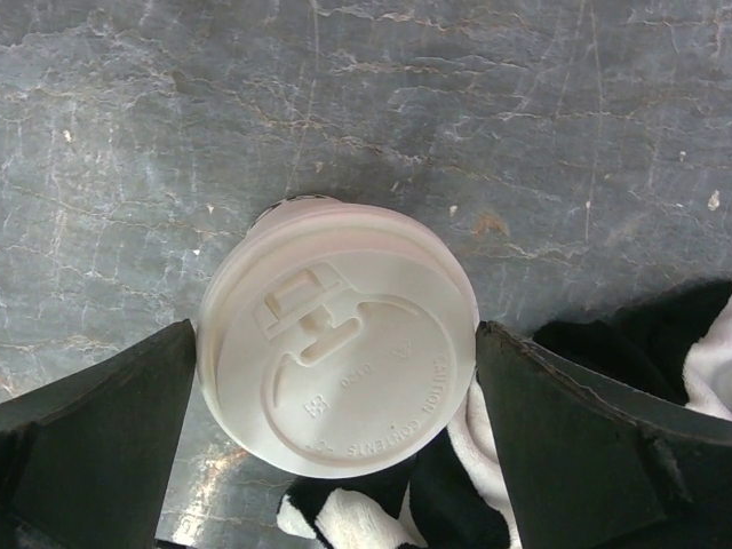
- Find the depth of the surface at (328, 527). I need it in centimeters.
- 26.5 cm
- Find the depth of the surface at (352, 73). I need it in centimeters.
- 23.0 cm
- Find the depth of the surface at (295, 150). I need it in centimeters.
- 23.9 cm
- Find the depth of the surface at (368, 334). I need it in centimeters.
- 14.0 cm
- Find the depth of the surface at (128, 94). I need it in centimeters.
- 22.1 cm
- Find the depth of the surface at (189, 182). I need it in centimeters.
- 23.7 cm
